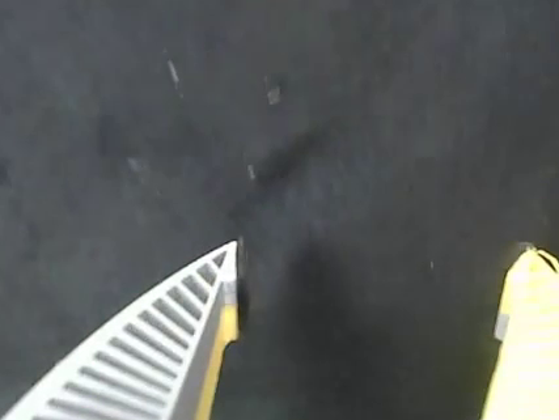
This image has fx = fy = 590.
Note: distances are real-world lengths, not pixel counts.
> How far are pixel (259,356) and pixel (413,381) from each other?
3 cm
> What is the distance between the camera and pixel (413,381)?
14 cm
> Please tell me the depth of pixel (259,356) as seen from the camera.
14 cm
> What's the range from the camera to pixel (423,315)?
14 cm
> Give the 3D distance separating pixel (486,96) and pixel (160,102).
7 cm
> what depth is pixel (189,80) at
14 cm
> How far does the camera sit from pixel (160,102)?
14 cm
